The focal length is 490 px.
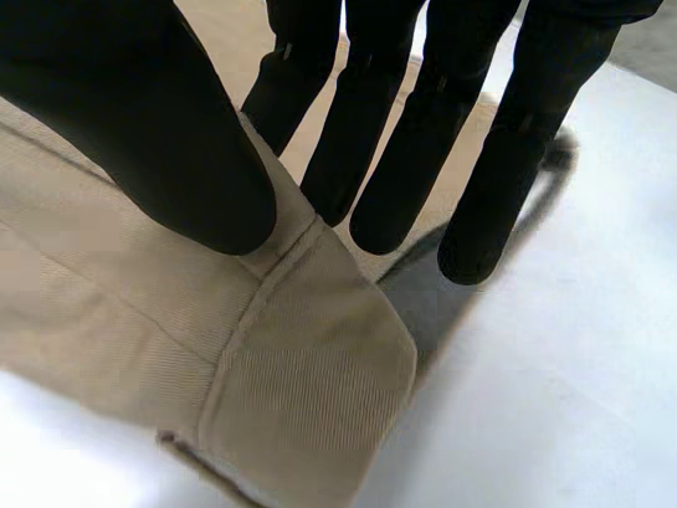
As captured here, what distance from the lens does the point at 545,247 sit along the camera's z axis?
30.0 centimetres

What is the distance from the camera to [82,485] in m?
0.156

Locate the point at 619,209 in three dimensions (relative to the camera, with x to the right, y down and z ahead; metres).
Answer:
(0.199, -0.032, 0.356)

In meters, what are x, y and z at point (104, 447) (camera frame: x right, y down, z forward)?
(-0.082, 0.068, 0.164)

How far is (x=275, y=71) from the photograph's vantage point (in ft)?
0.435

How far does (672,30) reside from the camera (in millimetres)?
586

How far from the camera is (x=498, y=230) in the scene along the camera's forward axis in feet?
0.400

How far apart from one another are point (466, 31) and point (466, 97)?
0.062 feet

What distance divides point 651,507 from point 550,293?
10.8 cm

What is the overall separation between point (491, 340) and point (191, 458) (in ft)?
0.476

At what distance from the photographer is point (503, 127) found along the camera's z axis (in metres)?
0.121

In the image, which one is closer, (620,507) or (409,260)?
(620,507)

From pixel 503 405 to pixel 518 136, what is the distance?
0.444 feet

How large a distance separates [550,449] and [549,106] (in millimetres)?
152

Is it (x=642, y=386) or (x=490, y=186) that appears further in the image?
(x=642, y=386)

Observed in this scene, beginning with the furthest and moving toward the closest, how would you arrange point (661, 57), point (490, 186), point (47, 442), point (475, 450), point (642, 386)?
point (661, 57)
point (642, 386)
point (475, 450)
point (47, 442)
point (490, 186)

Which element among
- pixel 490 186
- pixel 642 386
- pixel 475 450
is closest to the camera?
pixel 490 186

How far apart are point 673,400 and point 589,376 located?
4.4 centimetres

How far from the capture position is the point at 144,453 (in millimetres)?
167

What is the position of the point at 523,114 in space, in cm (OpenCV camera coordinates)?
(4.4, -3.3, 11.8)

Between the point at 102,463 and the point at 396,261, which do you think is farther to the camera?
the point at 396,261

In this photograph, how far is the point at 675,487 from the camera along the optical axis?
209 mm

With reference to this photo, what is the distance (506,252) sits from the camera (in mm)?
287
